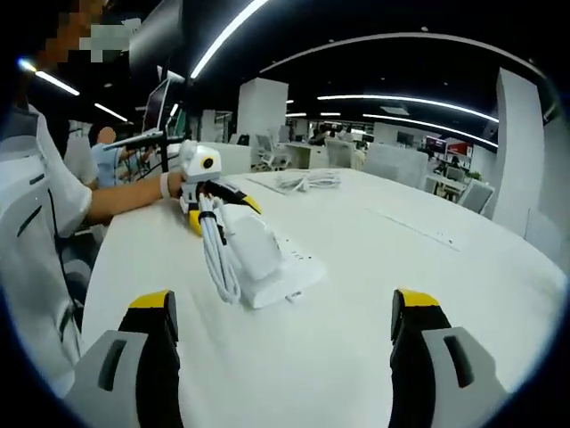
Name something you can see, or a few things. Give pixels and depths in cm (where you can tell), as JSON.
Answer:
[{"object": "coiled white cable", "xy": [216, 259]}, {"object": "white charger", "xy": [252, 242], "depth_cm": 15.0}]

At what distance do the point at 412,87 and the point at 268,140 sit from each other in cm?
365.6

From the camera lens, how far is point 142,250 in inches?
8.90

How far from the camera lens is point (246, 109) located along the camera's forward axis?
15.119ft

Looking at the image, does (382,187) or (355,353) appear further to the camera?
(382,187)

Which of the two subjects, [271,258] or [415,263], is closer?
[271,258]

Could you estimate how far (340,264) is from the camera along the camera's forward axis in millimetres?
243

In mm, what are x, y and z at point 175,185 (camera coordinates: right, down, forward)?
(-242, -61, 369)

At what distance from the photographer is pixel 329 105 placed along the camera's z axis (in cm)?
478.7

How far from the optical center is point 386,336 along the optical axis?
5.20 inches

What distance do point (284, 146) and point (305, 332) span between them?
12.739ft

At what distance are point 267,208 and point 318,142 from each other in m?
4.183

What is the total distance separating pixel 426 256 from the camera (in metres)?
0.257

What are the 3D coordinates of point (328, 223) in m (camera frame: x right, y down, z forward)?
(0.086, 0.020, 0.365)

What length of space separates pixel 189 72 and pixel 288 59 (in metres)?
2.567

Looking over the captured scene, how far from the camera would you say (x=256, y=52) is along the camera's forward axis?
288.7cm

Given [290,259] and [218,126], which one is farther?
[218,126]

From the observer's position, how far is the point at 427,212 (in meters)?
0.470
